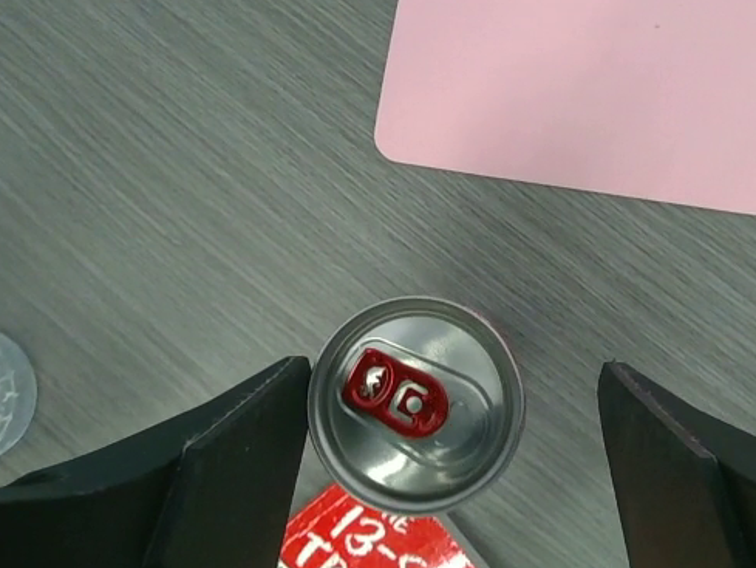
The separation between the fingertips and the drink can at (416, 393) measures 11 millimetres.
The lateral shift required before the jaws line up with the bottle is 213 millimetres to the left.
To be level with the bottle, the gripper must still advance 70 millimetres.
